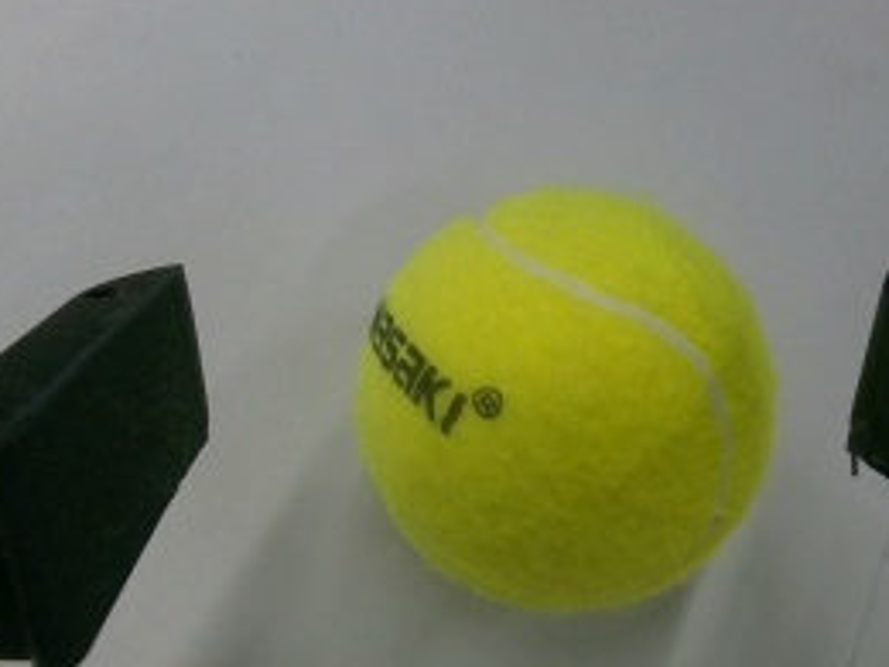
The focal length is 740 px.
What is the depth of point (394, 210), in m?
0.173
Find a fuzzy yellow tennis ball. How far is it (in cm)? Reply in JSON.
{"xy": [569, 398], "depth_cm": 9.1}
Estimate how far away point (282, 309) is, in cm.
15.8
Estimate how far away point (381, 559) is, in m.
0.140
